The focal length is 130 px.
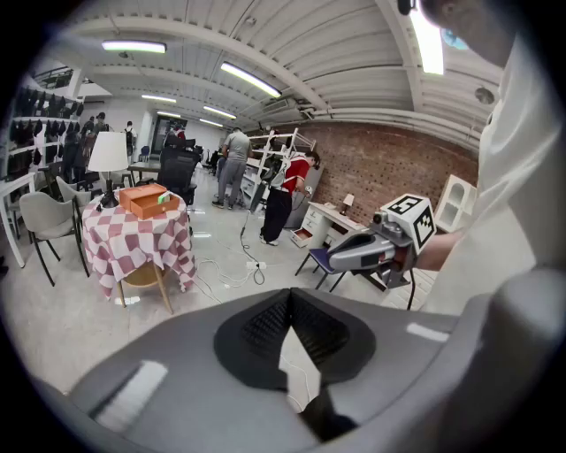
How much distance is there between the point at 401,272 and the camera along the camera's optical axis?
172mm

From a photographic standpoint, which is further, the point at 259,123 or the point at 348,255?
the point at 259,123

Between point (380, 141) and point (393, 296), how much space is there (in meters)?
2.57

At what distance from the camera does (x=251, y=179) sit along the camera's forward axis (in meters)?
3.75

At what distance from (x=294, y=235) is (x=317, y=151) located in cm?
203.2

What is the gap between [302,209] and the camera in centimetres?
269.9

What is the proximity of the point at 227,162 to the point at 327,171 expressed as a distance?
6.621 ft

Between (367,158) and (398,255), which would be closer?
(398,255)

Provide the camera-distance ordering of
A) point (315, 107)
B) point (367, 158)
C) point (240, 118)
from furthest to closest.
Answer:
point (240, 118)
point (315, 107)
point (367, 158)

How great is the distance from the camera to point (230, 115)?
375.1cm

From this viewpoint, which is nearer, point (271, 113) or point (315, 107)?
point (315, 107)

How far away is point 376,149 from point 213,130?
6218 mm

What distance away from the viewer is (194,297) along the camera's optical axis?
34.38 inches

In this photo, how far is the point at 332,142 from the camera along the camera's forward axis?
8.216 feet

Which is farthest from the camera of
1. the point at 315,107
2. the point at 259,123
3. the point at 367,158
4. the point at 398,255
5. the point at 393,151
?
the point at 259,123

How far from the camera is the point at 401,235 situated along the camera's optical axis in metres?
0.16

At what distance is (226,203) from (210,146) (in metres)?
4.15

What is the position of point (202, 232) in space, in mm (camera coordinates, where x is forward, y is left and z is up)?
(1675, 1142, -98)

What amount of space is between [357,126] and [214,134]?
18.738 ft

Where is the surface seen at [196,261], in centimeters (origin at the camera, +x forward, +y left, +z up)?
(120.1, 91.2, -37.4)

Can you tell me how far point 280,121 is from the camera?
359.5cm

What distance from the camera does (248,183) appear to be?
3903 mm

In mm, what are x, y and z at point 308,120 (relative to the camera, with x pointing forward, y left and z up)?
(2838, -575, 2640)
